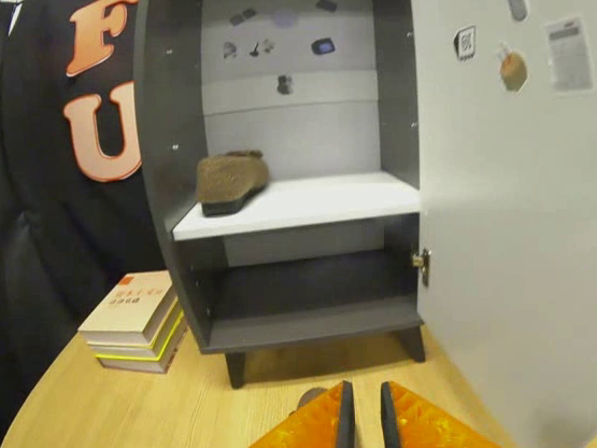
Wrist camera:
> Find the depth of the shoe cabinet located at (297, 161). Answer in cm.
68.8 centimeters.
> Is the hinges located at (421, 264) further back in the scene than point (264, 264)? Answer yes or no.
No.
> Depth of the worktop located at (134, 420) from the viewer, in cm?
45.9 centimeters.
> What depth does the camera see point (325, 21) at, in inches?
23.9 inches.
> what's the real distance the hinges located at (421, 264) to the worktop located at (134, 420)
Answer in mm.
548 millimeters.
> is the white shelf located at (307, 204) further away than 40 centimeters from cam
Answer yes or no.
Yes.
